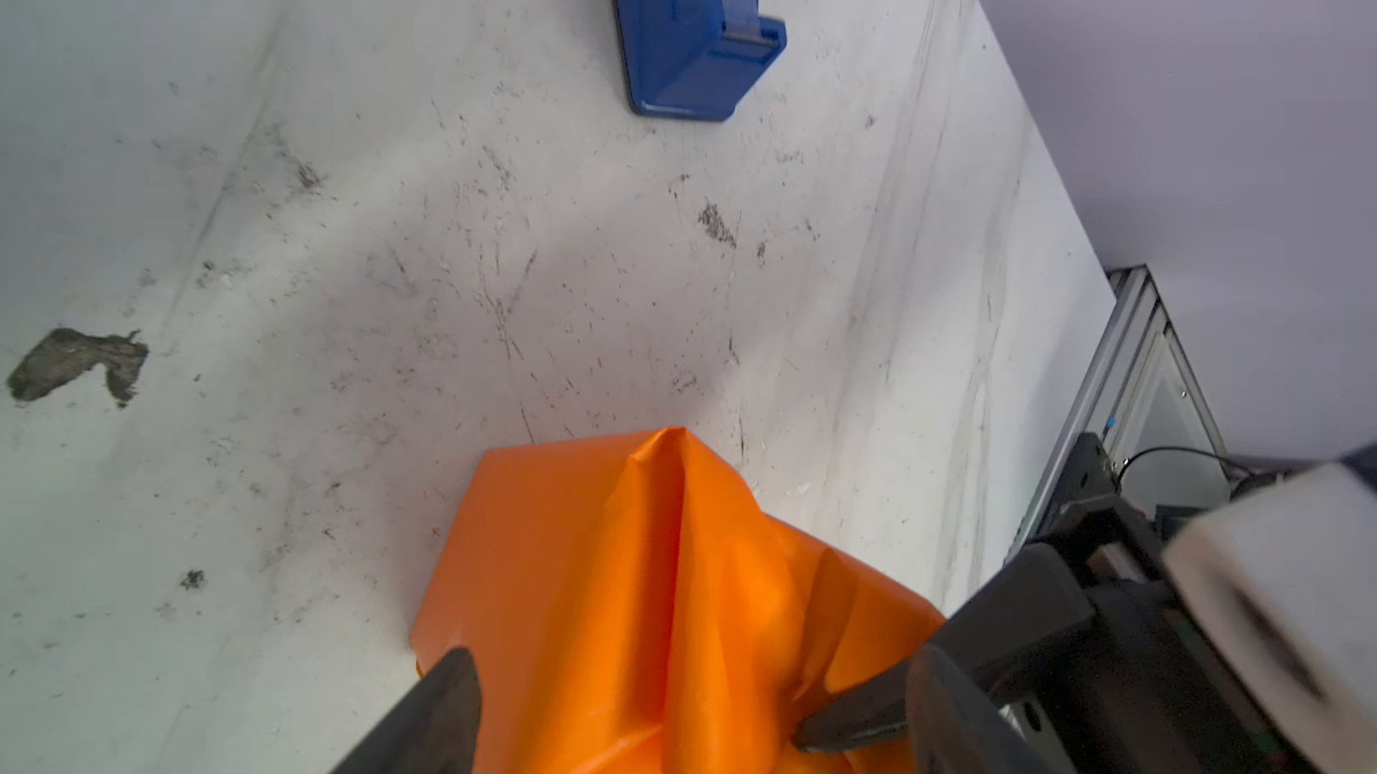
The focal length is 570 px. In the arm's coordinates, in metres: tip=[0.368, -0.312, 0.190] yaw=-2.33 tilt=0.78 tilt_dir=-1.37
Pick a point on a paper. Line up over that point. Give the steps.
Paper: pixel (606, 561)
Going straight down, the gripper lands at: (605, 625)
Gap right in the image ≈ 0.002 m
Gap up in the image ≈ 0.013 m
Image right, in the arm's axes = (cos(yaw), sin(yaw)) = (cos(-2.33), sin(-2.33)) = (-0.688, -0.725)
Image up, in the arm's axes = (-sin(yaw), cos(yaw)) = (0.725, -0.688)
Move = gap right * image right + gap up * image up = 0.002 * (-0.688, -0.725) + 0.013 * (0.725, -0.688) = (0.008, -0.010) m
New position = tip + move = (0.368, -0.312) + (0.008, -0.010) = (0.376, -0.322) m
Length of the move = sqrt(0.008^2 + (-0.010)^2) = 0.013 m
Lined up already (within 0.02 m)? 0.013 < 0.02, so yes
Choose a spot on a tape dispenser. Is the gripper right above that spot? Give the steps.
Tape dispenser: pixel (687, 14)
Going straight down, the gripper lands at: (605, 625)
Gap right in the image ≈ 0.062 m
Gap up in the image ≈ 0.216 m
Image right, in the arm's axes = (cos(yaw), sin(yaw)) = (cos(-2.33), sin(-2.33)) = (-0.688, -0.725)
Image up, in the arm's axes = (-sin(yaw), cos(yaw)) = (0.725, -0.688)
Move = gap right * image right + gap up * image up = 0.062 * (-0.688, -0.725) + 0.216 * (0.725, -0.688) = (0.114, -0.194) m
New position = tip + move = (0.368, -0.312) + (0.114, -0.194) = (0.482, -0.506) m
Length of the move = sqrt(0.114^2 + (-0.194)^2) = 0.225 m
Lined up (within 0.02 m)? 0.225 >= 0.02, so no
